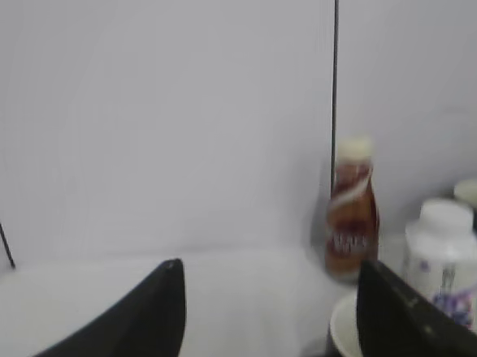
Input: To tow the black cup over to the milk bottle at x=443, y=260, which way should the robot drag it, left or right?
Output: right
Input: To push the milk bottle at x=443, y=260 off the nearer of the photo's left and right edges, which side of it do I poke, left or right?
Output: left
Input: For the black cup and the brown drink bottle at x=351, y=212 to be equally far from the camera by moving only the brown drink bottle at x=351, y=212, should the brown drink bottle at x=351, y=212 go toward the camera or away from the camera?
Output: toward the camera
